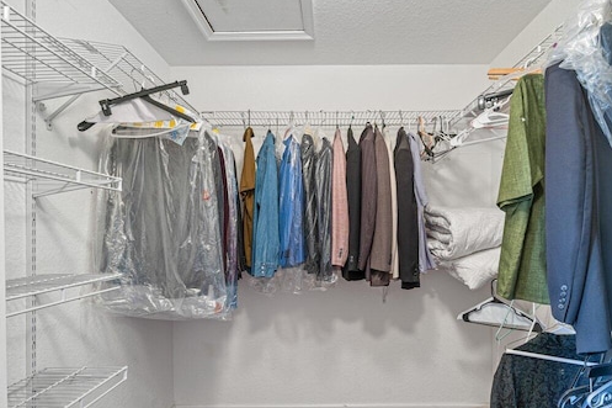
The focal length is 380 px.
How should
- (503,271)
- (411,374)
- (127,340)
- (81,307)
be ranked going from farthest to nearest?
1. (411,374)
2. (127,340)
3. (81,307)
4. (503,271)

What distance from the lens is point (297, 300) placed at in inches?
99.3

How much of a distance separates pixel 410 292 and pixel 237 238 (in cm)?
124

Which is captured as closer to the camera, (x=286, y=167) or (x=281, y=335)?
(x=286, y=167)

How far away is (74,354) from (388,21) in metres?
2.13

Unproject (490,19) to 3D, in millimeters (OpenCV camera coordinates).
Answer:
(968, -963, 2011)

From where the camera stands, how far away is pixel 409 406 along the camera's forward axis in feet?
7.94

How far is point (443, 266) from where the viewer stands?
2.16 metres

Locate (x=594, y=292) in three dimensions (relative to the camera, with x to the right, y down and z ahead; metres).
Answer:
(0.65, 0.20, 0.84)

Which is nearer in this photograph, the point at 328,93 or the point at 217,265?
the point at 217,265

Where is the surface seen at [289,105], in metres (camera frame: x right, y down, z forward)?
(-0.10, -0.65, 2.56)

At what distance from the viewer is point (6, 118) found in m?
1.24

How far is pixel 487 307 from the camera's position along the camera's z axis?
5.41 ft

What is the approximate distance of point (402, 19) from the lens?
201 centimetres

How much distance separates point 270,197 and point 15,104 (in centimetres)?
112

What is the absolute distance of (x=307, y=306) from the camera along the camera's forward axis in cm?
252

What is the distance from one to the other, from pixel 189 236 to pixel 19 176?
0.65 metres

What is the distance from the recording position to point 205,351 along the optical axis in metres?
2.52

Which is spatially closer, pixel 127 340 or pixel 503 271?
pixel 503 271

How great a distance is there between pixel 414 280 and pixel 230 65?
179 centimetres

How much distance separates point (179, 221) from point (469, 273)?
1481 millimetres

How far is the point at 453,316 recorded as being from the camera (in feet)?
8.12

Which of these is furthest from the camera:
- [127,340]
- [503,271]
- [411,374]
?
[411,374]
